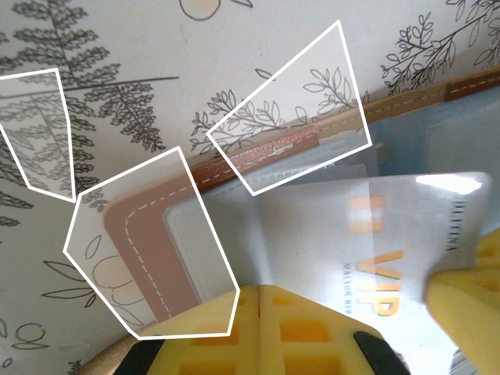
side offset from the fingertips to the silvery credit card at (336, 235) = 22 millimeters right
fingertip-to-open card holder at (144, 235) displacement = 28 millimeters left, 29 millimeters up, 8 millimeters back
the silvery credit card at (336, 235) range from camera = 86 millimeters
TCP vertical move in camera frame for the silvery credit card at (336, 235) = up
